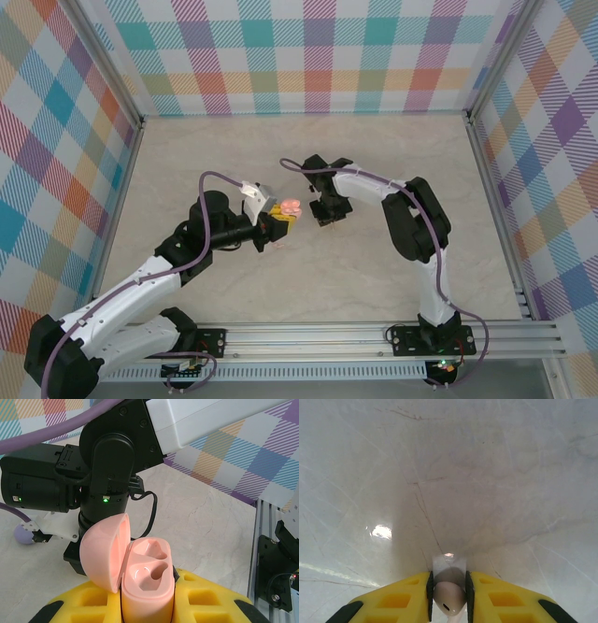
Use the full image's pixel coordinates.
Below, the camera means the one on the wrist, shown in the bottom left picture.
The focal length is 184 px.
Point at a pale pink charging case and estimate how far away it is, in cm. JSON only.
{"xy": [147, 583], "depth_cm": 7.3}
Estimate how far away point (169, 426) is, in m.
0.147
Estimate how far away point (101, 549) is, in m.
0.064
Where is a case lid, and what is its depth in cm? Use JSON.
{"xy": [105, 555], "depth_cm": 6.2}
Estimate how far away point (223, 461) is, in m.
0.669
